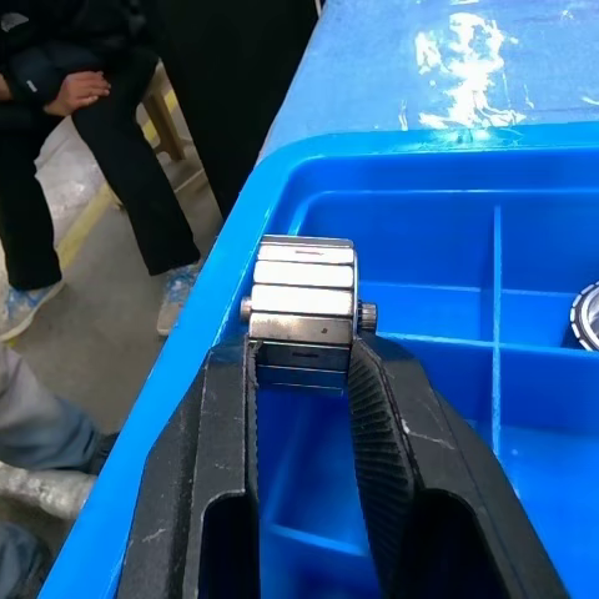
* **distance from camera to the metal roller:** 99 mm
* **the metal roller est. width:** 28 mm
